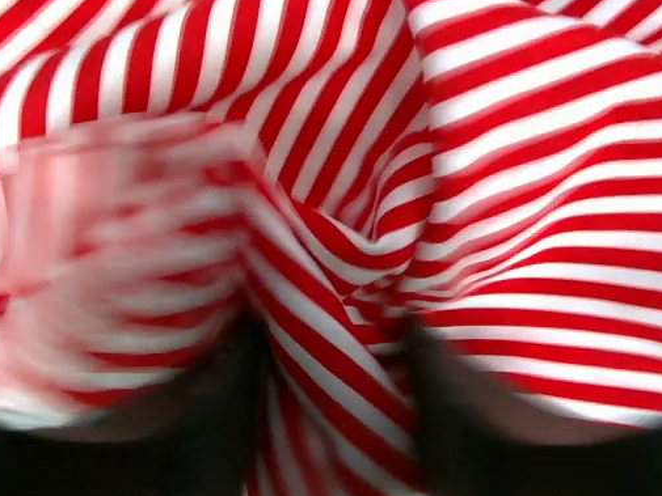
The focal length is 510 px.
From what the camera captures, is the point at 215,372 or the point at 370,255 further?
the point at 370,255

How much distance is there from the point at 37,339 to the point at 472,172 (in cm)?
10.8

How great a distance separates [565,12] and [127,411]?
5.16 inches

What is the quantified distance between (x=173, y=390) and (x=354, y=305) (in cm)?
5.0

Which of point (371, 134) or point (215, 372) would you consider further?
point (371, 134)

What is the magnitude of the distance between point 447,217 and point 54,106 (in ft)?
0.31

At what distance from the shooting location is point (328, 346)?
0.12 m

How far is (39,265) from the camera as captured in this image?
119 mm

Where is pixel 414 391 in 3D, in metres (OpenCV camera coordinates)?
(0.020, 0.034, 0.119)

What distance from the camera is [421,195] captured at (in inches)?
4.62

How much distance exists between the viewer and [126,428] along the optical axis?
69 millimetres

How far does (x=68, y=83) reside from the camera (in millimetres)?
121

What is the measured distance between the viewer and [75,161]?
119mm

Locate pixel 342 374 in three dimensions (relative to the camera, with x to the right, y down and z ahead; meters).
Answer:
(0.003, 0.030, 0.119)

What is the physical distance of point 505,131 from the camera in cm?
11.3

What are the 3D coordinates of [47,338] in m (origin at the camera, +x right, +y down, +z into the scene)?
(-0.066, 0.021, 0.119)

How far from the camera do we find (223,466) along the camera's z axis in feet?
0.30

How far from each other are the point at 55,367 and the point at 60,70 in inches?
2.75

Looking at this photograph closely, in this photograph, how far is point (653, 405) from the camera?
0.405 feet

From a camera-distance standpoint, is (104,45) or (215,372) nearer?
(215,372)
